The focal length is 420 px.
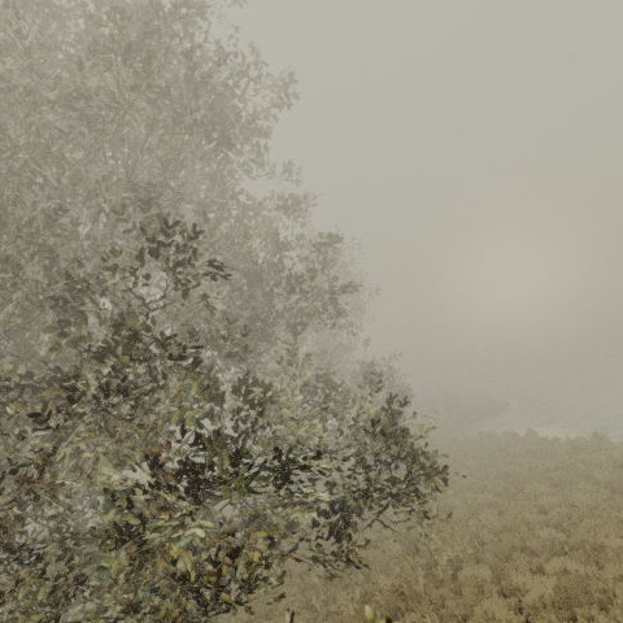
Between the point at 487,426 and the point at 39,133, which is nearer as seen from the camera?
the point at 39,133

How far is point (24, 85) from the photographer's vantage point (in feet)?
21.3

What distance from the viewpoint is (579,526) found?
34.0ft

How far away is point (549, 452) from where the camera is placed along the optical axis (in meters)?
18.8

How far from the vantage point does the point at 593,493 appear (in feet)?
40.4

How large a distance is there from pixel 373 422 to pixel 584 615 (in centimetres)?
527

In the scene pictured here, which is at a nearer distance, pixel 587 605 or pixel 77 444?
pixel 77 444

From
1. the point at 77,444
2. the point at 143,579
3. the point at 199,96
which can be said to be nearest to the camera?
the point at 77,444

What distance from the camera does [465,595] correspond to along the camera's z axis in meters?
8.55

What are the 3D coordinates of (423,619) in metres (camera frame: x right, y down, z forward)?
(2.22, 6.17, 8.19)

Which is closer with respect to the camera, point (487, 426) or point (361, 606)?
point (361, 606)

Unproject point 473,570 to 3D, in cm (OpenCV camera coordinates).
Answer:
(379, 612, 974)

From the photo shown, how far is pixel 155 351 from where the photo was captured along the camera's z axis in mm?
4907

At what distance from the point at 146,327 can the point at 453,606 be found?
8.77 metres

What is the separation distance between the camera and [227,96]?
887 centimetres

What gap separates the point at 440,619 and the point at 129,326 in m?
8.43

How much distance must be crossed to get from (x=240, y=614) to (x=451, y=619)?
20.5ft

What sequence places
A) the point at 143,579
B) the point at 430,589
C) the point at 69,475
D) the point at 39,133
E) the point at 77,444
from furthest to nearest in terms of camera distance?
the point at 69,475, the point at 430,589, the point at 39,133, the point at 143,579, the point at 77,444

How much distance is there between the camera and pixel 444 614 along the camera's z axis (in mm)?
8652

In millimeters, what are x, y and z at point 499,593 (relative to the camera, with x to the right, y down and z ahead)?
(4109, 6235, 9109)
